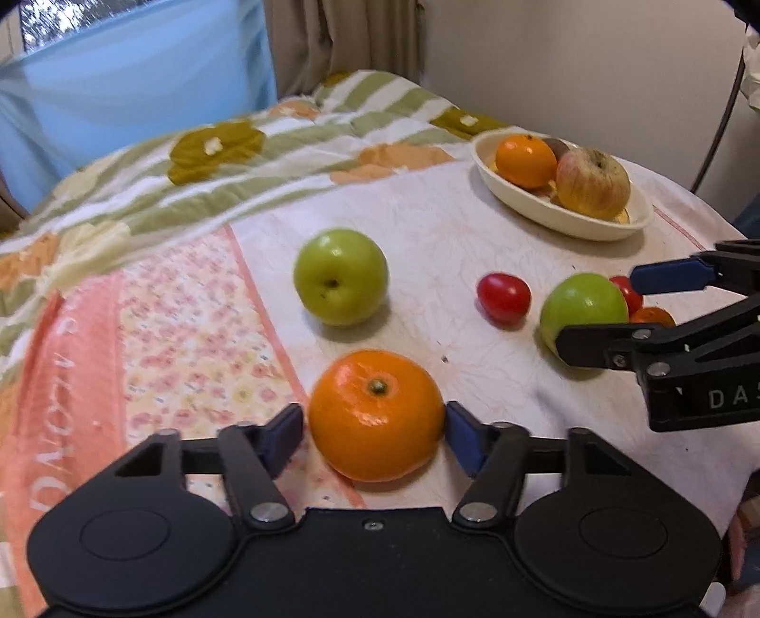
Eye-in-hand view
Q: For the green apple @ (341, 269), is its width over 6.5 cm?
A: nope
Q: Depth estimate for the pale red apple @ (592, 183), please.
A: 23.4 cm
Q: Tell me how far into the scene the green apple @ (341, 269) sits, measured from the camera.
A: 17.8 cm
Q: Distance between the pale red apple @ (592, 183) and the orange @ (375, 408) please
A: 25.5 cm
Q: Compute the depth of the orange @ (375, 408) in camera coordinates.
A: 13.1 cm
